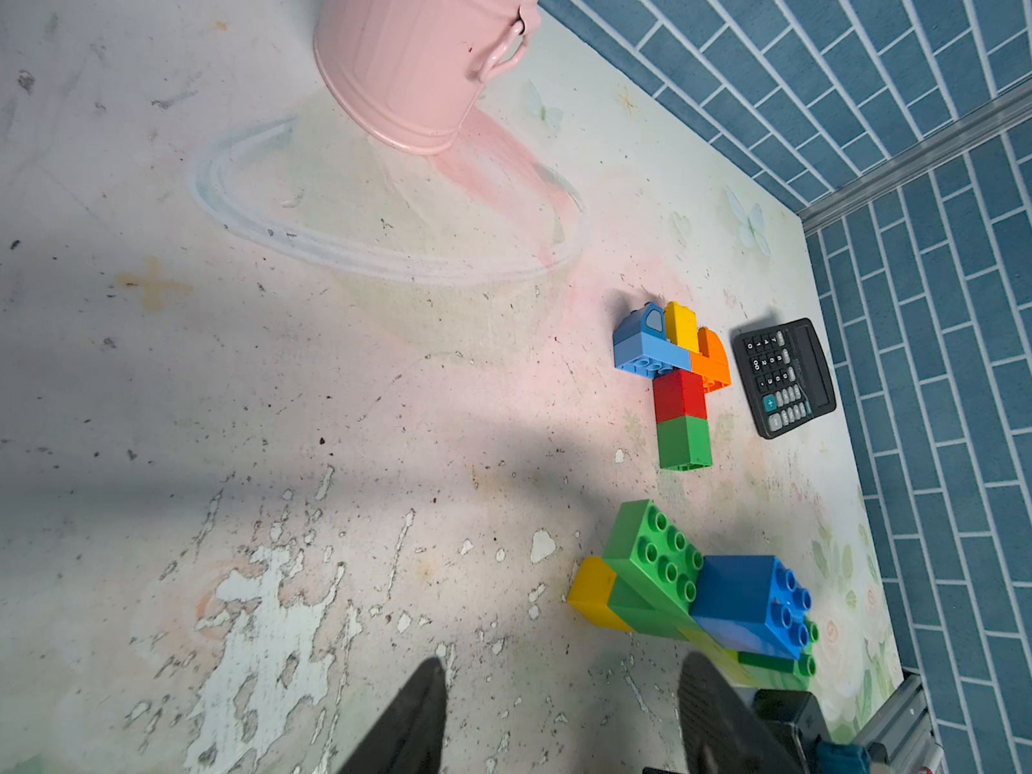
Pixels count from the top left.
Operator: To retreat from the green brick at pixel (683, 436), should a gripper at the image's centre head left or right in the picture?
A: right
B: left
Robot: B
Operator: Would the black plastic calculator at pixel (782, 361) be on the left or right hand side of a person facing the camera head-on?
A: left
B: right
Robot: A
